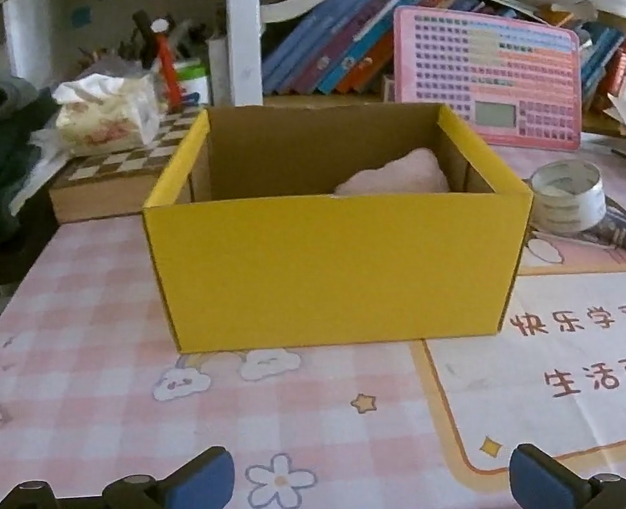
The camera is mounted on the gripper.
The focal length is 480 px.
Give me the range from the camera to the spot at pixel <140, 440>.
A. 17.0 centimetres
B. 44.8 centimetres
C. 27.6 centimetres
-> C
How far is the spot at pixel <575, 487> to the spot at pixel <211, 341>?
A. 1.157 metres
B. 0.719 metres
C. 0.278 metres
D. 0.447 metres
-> C
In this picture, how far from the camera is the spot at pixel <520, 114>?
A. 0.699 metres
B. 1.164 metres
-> A
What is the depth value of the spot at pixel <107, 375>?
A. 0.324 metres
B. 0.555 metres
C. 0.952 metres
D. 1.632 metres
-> A
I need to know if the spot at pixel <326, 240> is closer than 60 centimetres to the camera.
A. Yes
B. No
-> A
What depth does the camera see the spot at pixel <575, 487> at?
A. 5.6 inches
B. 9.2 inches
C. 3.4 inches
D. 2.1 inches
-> C
